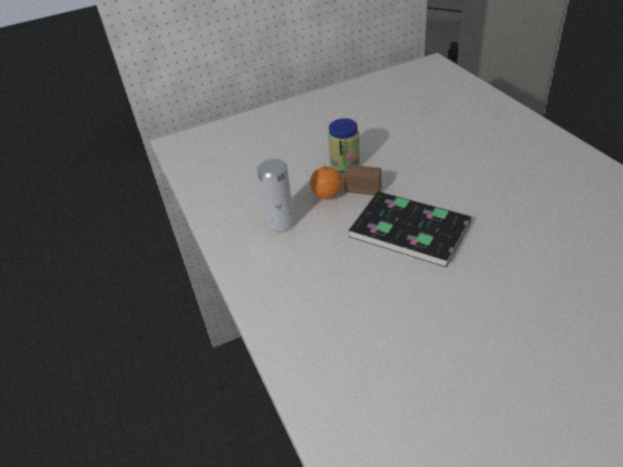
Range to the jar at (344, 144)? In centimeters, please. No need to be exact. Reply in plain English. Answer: The z-distance from the camera to the jar at (344, 144) is 111 cm.
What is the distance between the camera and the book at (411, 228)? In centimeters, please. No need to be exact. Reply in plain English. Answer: Measured from the camera, the book at (411, 228) is 99 cm away.
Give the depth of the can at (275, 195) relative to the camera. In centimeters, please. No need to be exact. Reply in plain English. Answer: From where the picture was taken, the can at (275, 195) is about 98 cm away.
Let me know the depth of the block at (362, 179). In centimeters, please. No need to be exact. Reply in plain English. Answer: In camera coordinates, the block at (362, 179) has a depth of 108 cm.
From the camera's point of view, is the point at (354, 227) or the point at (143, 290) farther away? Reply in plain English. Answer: Between the point at (354, 227) and the point at (143, 290), the one that lies farther from the camera is the point at (143, 290).
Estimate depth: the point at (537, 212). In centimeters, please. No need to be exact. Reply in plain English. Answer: Along the camera's viewing axis, the point at (537, 212) is 102 cm out.
